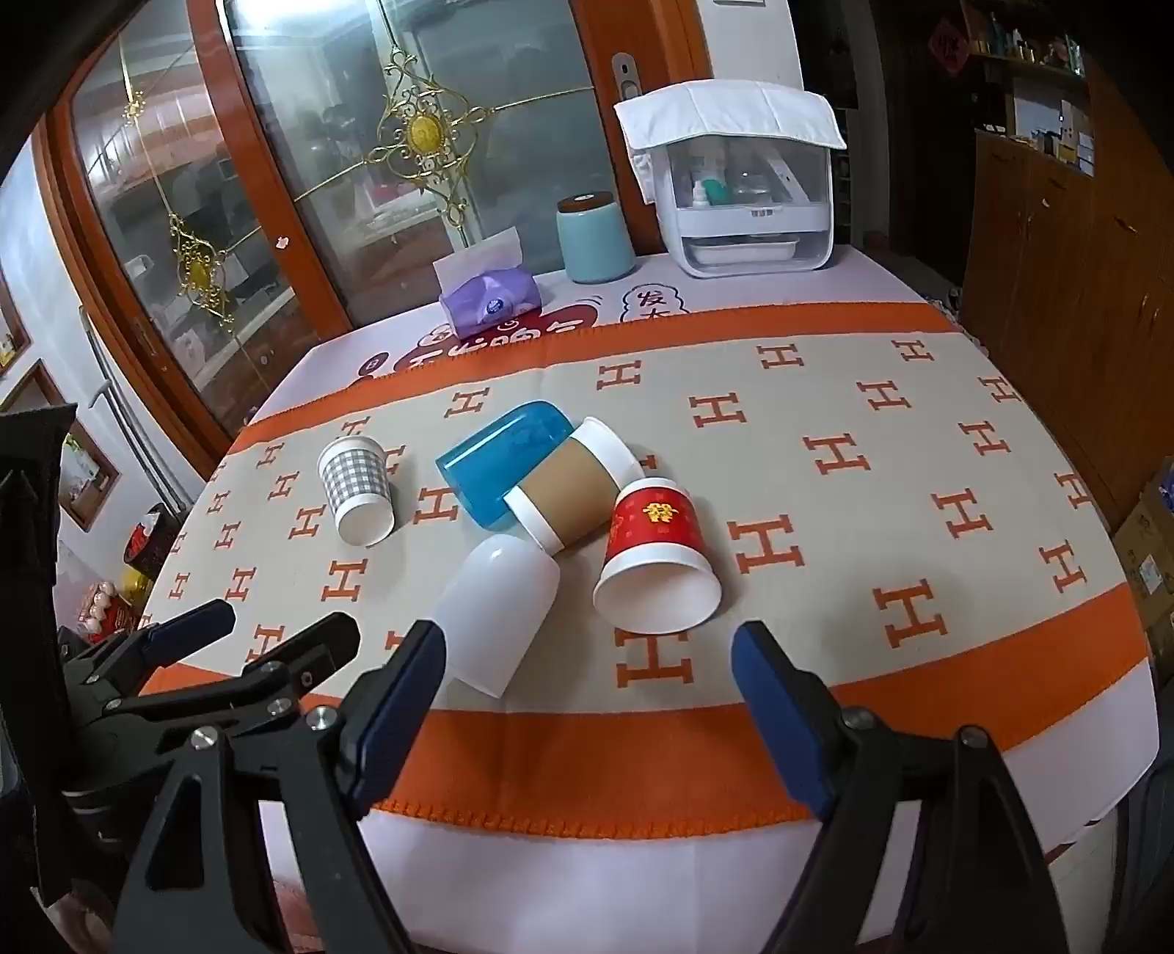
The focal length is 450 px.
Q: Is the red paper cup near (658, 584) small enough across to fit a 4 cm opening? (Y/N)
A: N
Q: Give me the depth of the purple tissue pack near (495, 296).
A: approximately 57.7 cm
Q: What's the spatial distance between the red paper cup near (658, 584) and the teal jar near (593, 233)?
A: approximately 54.6 cm
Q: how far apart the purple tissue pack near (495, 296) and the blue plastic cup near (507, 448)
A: approximately 36.1 cm
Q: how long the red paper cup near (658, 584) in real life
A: approximately 9.1 cm
